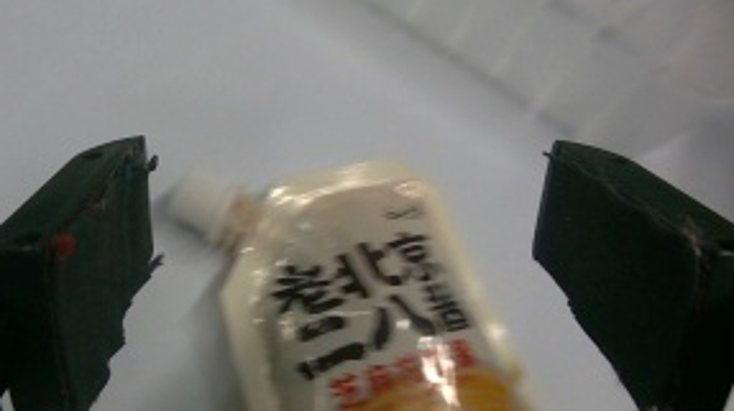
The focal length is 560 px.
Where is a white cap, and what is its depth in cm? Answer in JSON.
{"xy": [205, 192], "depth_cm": 17.8}
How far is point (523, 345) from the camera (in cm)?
19.2
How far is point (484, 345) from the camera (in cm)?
17.0
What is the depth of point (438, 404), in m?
0.15
